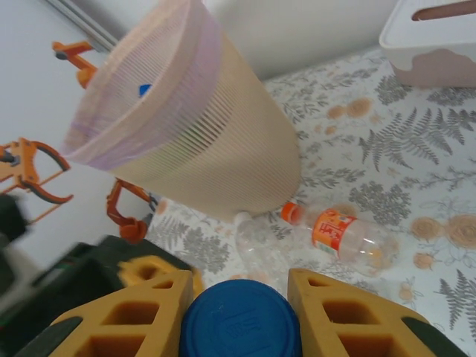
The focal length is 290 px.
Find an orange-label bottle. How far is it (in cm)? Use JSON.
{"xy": [331, 224], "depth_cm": 36.7}
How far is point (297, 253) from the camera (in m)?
0.445
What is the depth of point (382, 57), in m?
0.510
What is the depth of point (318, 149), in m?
0.509
